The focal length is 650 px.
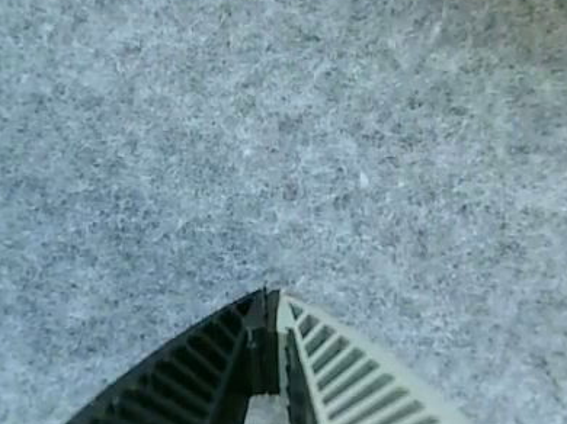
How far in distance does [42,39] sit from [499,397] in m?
0.114

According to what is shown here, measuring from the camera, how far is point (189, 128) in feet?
0.426

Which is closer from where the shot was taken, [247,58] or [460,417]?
[460,417]

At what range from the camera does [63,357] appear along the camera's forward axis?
0.133m

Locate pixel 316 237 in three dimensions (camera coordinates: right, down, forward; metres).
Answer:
(0.006, 0.005, 0.129)

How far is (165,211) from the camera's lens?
0.430 feet

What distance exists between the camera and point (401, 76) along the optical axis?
0.126 metres

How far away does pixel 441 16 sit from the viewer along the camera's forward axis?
126mm

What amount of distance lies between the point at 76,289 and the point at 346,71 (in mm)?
69

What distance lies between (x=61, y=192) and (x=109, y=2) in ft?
0.127

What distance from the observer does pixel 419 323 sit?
0.420 feet

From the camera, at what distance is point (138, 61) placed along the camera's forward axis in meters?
0.130

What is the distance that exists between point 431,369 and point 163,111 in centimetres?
7.3

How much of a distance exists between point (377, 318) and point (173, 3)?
0.074 m

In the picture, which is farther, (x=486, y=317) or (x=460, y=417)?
(x=486, y=317)

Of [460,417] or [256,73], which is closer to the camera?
[460,417]

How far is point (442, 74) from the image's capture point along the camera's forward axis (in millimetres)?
126

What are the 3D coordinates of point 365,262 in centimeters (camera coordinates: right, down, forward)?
(1.6, 1.0, 12.8)

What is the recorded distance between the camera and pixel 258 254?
0.130 meters

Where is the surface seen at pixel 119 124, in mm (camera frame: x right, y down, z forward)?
(-32, -17, 131)

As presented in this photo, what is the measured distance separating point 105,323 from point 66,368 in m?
0.012
